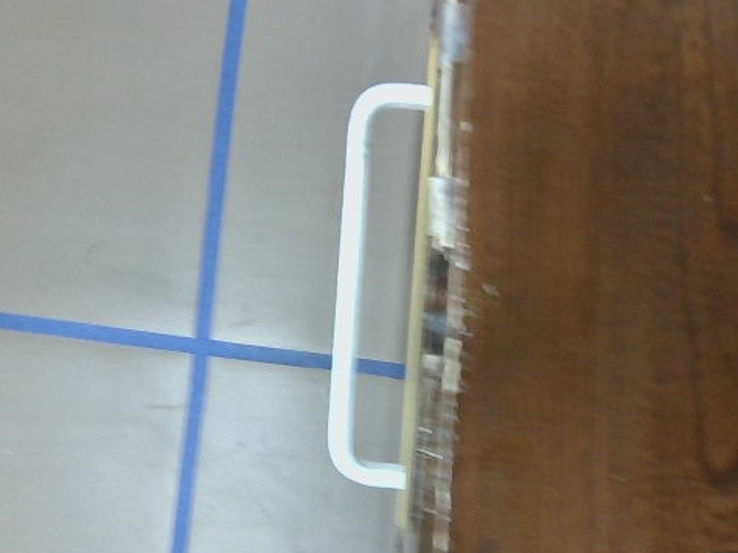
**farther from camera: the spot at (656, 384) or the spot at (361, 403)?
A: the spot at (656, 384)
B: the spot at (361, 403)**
B

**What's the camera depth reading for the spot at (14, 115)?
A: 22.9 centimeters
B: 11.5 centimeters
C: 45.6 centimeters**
C

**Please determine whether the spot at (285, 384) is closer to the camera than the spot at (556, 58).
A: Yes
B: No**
B

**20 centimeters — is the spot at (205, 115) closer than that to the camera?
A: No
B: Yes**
A

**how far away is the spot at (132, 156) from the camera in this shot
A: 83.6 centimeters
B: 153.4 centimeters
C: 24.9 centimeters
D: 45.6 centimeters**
D

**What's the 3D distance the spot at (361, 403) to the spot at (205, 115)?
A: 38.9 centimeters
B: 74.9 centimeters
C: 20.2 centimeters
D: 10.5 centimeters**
C

